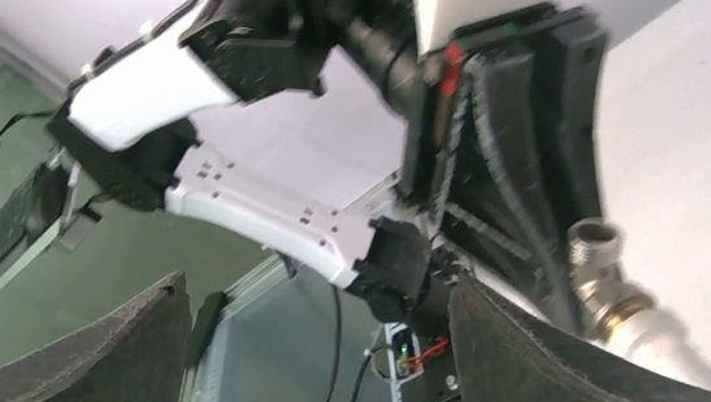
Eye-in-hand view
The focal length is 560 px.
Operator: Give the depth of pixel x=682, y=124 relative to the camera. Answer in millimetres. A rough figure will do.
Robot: Around 566 mm
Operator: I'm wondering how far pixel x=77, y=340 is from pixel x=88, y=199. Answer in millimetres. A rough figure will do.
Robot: Around 824 mm
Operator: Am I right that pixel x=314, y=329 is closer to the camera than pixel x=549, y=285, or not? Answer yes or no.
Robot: No
